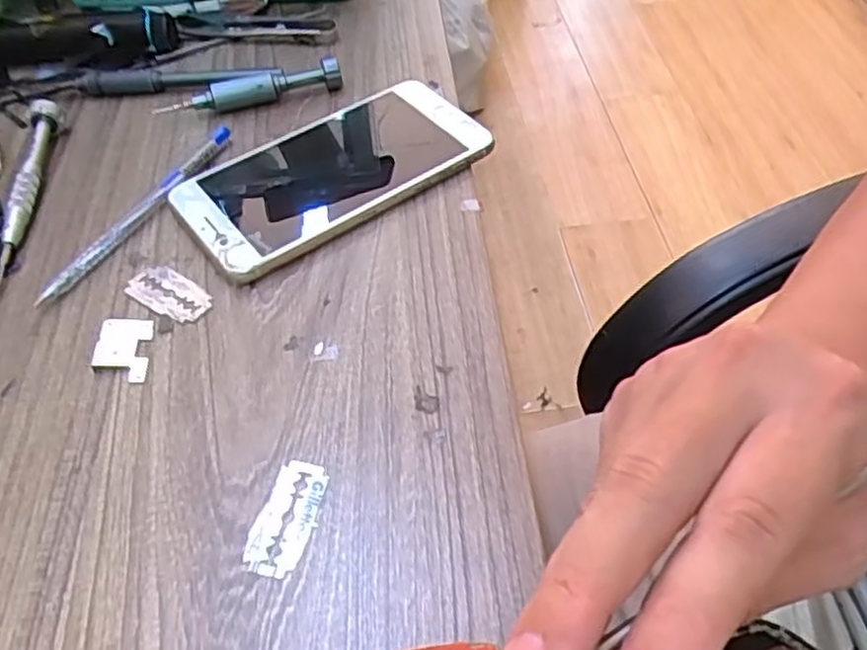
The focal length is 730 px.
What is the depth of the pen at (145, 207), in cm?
36.2
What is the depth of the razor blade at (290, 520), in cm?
26.0
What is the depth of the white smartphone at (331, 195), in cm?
37.4
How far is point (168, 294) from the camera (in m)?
0.328
